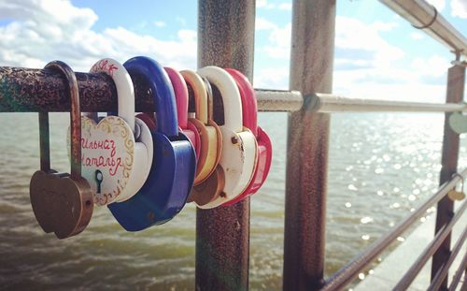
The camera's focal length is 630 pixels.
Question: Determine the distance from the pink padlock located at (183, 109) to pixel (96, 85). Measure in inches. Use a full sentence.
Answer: As the crow flies, the pink padlock located at (183, 109) to pixel (96, 85) is 2.5 inches.

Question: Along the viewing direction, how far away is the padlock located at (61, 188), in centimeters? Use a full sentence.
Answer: Relative to the camera, the padlock located at (61, 188) sits at a depth of 39.0 centimeters.

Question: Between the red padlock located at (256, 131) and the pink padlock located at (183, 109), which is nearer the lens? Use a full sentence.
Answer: Between the pink padlock located at (183, 109) and the red padlock located at (256, 131), the lens is nearest to the pink padlock.

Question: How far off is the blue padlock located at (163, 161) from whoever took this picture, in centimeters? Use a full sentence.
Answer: The depth of the blue padlock located at (163, 161) is 40.5 centimeters.

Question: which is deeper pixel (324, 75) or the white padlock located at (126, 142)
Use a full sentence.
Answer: Checking pixel (324, 75) against the white padlock located at (126, 142), the farther from the camera turns out to be pixel (324, 75).

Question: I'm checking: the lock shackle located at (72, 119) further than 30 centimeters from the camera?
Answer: Yes

